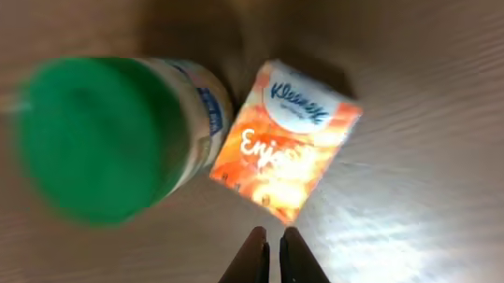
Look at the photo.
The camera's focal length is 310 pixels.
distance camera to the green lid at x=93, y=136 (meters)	0.11
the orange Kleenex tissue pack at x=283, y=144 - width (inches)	2
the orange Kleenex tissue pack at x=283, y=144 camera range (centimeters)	15
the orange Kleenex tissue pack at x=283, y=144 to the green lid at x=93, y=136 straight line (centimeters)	8
